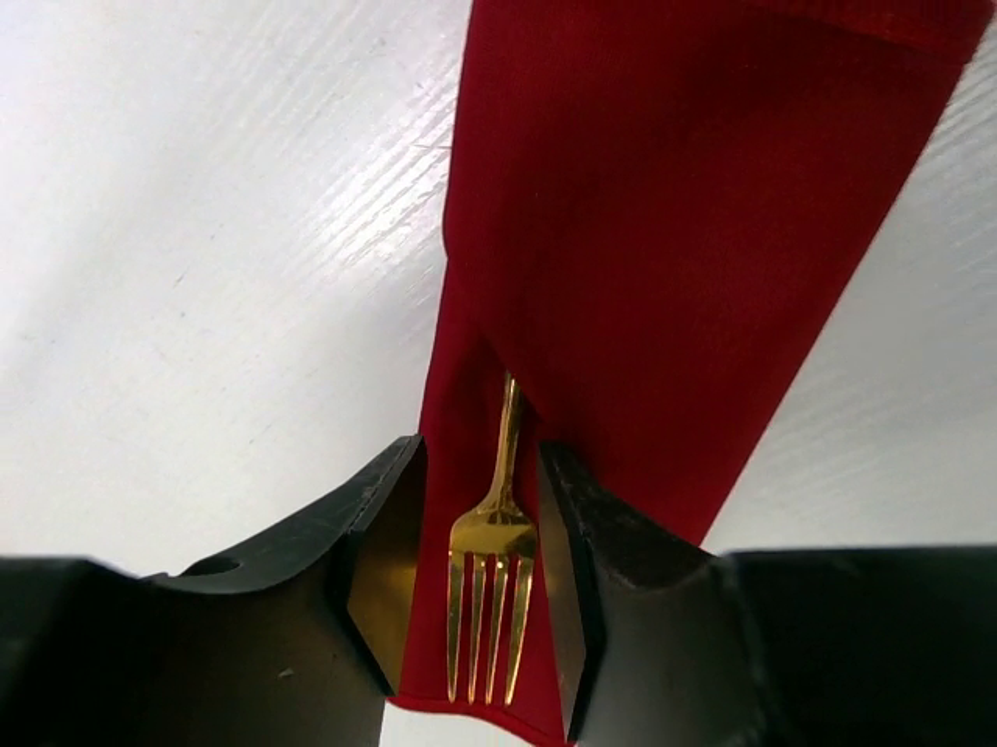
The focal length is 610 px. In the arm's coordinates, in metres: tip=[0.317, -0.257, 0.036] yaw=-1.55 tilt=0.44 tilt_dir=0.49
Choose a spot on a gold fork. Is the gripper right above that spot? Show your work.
Gold fork: pixel (496, 529)
Where the gripper would land: (490, 422)
Offset right in the picture: about 0.003 m
Offset up in the picture: about -0.029 m
Picture right, in the arm's axes = (cos(yaw), sin(yaw)) = (cos(-1.55), sin(-1.55)) = (0.021, -1.000)
Picture up, in the arm's axes = (-sin(yaw), cos(yaw)) = (1.000, 0.021)
Move = offset right * picture right + offset up * picture up = 0.003 * (0.021, -1.000) + (-0.029) * (1.000, 0.021) = (-0.029, -0.004) m
New position = tip + move = (0.317, -0.257) + (-0.029, -0.004) = (0.288, -0.261) m
Length of the move = sqrt((-0.029)^2 + (-0.004)^2) = 0.029 m
Lined up (within 0.02 m)? 0.029 >= 0.02, so no
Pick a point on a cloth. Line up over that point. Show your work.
Cloth: pixel (679, 170)
Where the gripper would land: (490, 422)
Offset right in the picture: about 0.040 m
Offset up in the picture: about 0.064 m
Picture right, in the arm's axes = (cos(yaw), sin(yaw)) = (cos(-1.55), sin(-1.55)) = (0.021, -1.000)
Picture up, in the arm's axes = (-sin(yaw), cos(yaw)) = (1.000, 0.021)
Move = offset right * picture right + offset up * picture up = 0.040 * (0.021, -1.000) + 0.064 * (1.000, 0.021) = (0.065, -0.039) m
New position = tip + move = (0.317, -0.257) + (0.065, -0.039) = (0.382, -0.296) m
Length of the move = sqrt(0.065^2 + (-0.039)^2) = 0.076 m
Lined up before moving (within 0.02 m)? 0.076 >= 0.02, so no
